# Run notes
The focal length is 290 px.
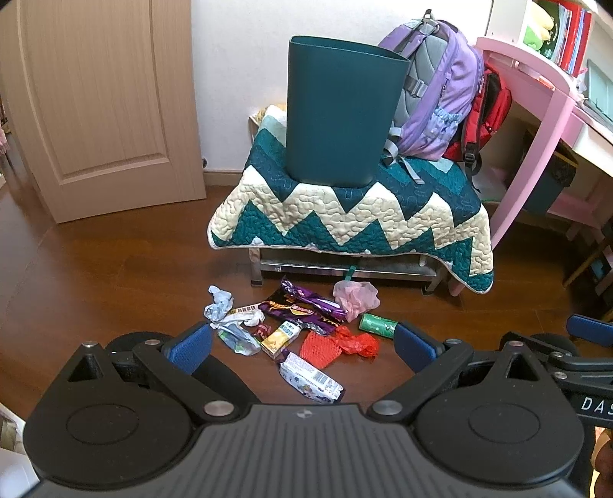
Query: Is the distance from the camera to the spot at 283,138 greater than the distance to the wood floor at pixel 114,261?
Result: no
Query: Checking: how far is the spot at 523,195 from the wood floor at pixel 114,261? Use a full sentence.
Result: Between the spot at 523,195 and the wood floor at pixel 114,261, the distance is 129.3 centimeters.
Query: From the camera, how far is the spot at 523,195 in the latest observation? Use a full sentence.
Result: As far as I can tell, the spot at 523,195 in the latest observation is 55.9 centimeters from the camera.
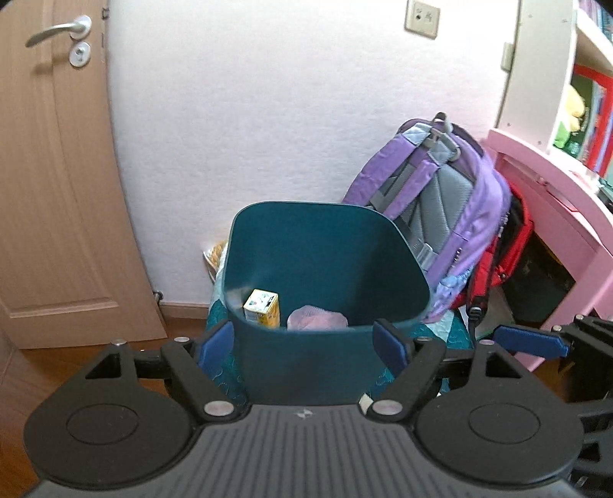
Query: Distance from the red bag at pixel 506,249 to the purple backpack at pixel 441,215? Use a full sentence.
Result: The Euclidean distance from the purple backpack at pixel 441,215 to the red bag at pixel 506,249 measures 24.4 centimeters.
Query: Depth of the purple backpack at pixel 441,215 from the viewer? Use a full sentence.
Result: The distance between the camera and the purple backpack at pixel 441,215 comes out to 44.4 centimeters.
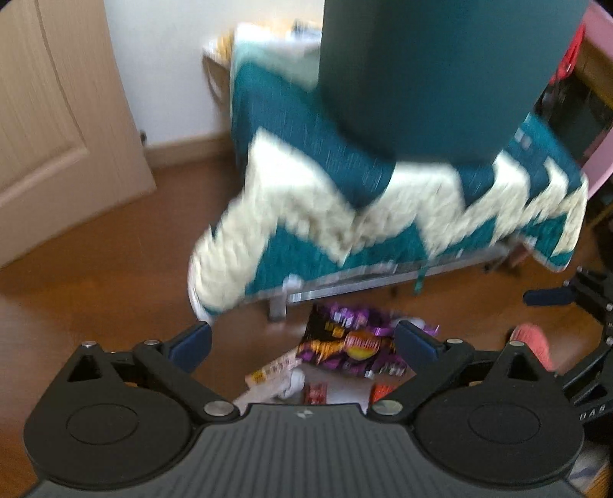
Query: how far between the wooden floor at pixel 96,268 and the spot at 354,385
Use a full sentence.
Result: The wooden floor at pixel 96,268 and the spot at 354,385 sit about 63.9 centimeters from each other.
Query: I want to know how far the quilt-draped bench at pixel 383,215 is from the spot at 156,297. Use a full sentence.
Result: The real-world distance between the quilt-draped bench at pixel 383,215 and the spot at 156,297 is approximately 49.8 centimeters.
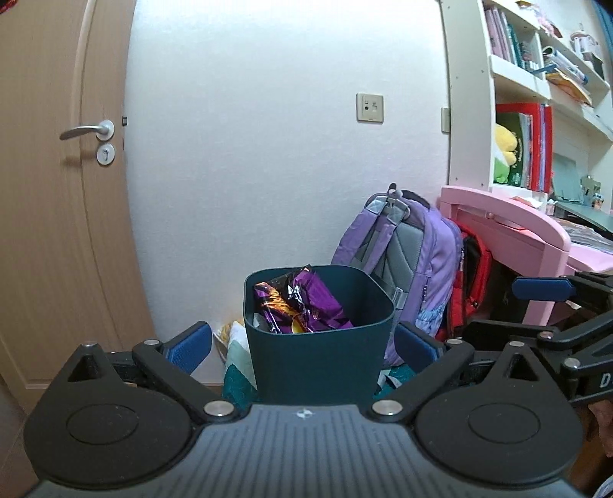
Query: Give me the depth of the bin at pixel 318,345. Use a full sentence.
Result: The bin at pixel 318,345 sits 35.2 centimeters from the camera.
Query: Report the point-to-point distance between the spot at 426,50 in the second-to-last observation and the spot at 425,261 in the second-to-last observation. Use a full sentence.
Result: The distance from the spot at 426,50 in the second-to-last observation to the spot at 425,261 in the second-to-last observation is 30.4 centimeters.
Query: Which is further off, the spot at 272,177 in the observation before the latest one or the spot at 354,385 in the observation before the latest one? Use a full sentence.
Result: Checking the spot at 272,177 in the observation before the latest one against the spot at 354,385 in the observation before the latest one, the farther from the camera turns out to be the spot at 354,385 in the observation before the latest one.
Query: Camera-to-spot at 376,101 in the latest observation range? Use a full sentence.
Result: In camera coordinates, the spot at 376,101 in the latest observation has a depth of 73.5 centimeters.
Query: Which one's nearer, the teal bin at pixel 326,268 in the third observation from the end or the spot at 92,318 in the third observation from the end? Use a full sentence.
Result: Between the teal bin at pixel 326,268 in the third observation from the end and the spot at 92,318 in the third observation from the end, the one closer to the camera is the teal bin at pixel 326,268 in the third observation from the end.
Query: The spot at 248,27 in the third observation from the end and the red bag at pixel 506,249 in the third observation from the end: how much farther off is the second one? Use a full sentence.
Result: The camera's distance to the red bag at pixel 506,249 in the third observation from the end is greater than its distance to the spot at 248,27 in the third observation from the end by 7.7 centimeters.
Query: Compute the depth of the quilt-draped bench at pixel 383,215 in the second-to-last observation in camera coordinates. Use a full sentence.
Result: The camera sees the quilt-draped bench at pixel 383,215 in the second-to-last observation at a depth of 27.3 centimeters.
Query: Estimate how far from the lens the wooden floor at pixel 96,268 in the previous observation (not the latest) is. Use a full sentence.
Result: From the lens, the wooden floor at pixel 96,268 in the previous observation (not the latest) is about 56.1 centimeters away.
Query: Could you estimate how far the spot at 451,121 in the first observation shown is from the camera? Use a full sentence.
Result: Looking through the camera, the spot at 451,121 in the first observation shown is about 62.9 centimeters away.
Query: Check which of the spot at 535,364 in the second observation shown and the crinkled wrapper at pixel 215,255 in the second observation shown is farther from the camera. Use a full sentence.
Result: Given the spot at 535,364 in the second observation shown and the crinkled wrapper at pixel 215,255 in the second observation shown, the farther one from the lens is the crinkled wrapper at pixel 215,255 in the second observation shown.
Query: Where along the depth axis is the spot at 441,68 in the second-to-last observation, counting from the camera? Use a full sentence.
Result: From where the picture was taken, the spot at 441,68 in the second-to-last observation is about 15.3 centimeters away.
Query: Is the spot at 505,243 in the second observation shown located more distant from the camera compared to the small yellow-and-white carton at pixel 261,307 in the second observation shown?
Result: yes
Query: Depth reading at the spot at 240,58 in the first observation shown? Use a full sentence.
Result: The photo places the spot at 240,58 in the first observation shown at a depth of 77.9 centimeters.
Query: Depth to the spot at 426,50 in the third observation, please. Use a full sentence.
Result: From the lens, the spot at 426,50 in the third observation is about 14.4 centimeters away.
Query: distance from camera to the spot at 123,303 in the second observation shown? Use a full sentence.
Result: The distance from the camera to the spot at 123,303 in the second observation shown is 77.5 centimeters.
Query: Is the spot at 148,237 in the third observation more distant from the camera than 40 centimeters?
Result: yes
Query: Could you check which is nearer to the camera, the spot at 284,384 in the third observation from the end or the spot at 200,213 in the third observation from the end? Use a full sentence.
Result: Depth-wise, of the spot at 284,384 in the third observation from the end and the spot at 200,213 in the third observation from the end, the nearer is the spot at 284,384 in the third observation from the end.
